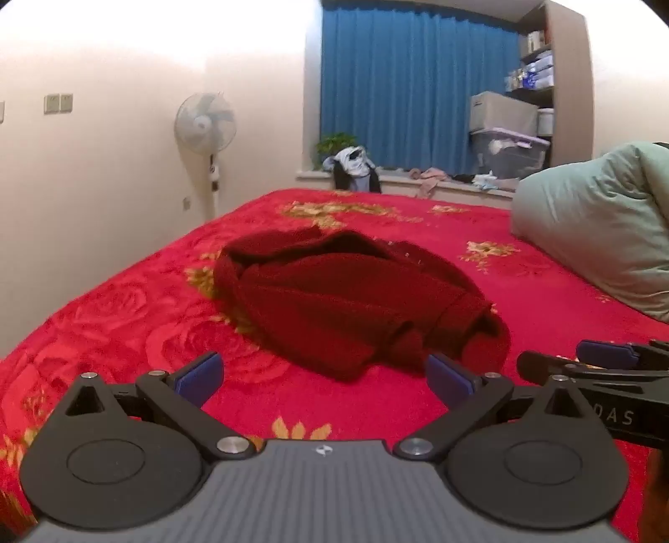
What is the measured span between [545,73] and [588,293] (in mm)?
2152

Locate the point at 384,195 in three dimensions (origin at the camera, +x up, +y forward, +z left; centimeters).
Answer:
(45.7, 165.4, -32.5)

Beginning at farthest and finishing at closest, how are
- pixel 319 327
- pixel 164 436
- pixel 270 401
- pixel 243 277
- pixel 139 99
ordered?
pixel 139 99
pixel 243 277
pixel 319 327
pixel 270 401
pixel 164 436

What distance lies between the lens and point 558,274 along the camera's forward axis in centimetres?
73.7

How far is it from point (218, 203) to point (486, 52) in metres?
2.768

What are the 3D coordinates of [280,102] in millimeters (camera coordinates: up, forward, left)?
(1280, 1991, 329)

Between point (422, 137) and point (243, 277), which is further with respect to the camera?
point (422, 137)

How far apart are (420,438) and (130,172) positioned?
1.915 meters

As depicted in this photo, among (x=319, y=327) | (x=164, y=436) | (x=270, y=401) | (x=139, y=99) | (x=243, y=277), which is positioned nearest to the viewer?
(x=164, y=436)

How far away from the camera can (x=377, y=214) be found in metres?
1.246

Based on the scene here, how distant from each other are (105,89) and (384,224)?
61.54 inches

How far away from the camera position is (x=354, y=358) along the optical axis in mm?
402

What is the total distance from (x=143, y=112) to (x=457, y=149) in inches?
99.76

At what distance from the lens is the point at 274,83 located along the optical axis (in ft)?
6.349

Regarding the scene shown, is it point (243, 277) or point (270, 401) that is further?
point (243, 277)

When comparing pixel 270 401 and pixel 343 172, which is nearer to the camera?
pixel 270 401

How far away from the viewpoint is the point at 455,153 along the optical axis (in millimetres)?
2518

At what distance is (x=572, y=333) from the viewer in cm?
45.9

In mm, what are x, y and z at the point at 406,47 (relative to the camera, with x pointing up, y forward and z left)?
(2116, 2201, -739)

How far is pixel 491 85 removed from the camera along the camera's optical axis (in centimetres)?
215.5

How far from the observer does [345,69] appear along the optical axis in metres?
2.402

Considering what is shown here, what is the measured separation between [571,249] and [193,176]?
229.7cm

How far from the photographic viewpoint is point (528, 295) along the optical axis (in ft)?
2.025
